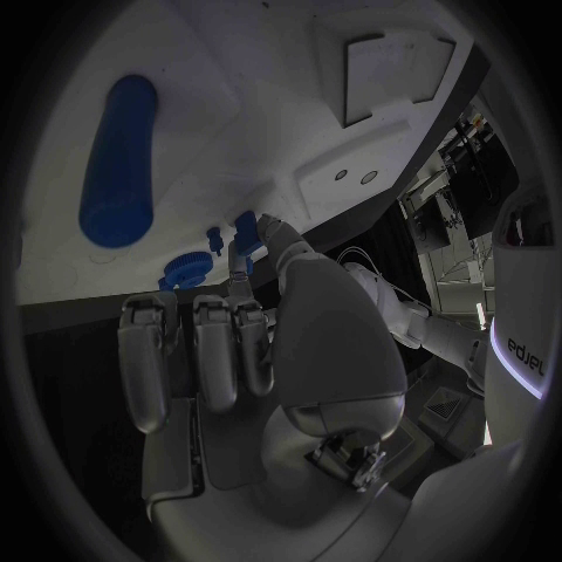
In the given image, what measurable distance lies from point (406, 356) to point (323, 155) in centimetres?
153.8

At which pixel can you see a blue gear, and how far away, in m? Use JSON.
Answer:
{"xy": [182, 269], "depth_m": 0.157}

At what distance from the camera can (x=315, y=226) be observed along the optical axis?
0.266 m

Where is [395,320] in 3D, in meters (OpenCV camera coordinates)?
(0.318, 0.086, 0.347)

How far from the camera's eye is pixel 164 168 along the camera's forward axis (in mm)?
61

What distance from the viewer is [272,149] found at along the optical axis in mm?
85

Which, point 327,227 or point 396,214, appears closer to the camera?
point 327,227

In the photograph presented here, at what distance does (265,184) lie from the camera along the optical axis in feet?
0.377

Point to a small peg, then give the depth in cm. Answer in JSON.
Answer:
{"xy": [214, 240], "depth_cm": 14.0}

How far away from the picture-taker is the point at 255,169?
97mm

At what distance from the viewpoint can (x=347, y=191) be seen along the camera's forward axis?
16.7 cm

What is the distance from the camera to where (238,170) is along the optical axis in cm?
9.1

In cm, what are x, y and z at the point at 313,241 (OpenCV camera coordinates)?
(8.7, -7.2, 36.2)

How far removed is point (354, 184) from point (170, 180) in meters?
0.177

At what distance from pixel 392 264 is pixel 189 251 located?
1442 millimetres

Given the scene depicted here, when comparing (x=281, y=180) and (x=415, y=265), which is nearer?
(x=281, y=180)

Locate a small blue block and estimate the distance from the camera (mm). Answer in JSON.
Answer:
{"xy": [244, 226], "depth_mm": 130}

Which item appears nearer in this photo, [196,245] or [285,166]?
[285,166]

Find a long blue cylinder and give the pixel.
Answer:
(118, 159)

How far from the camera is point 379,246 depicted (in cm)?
115.4

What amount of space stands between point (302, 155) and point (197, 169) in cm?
7.2
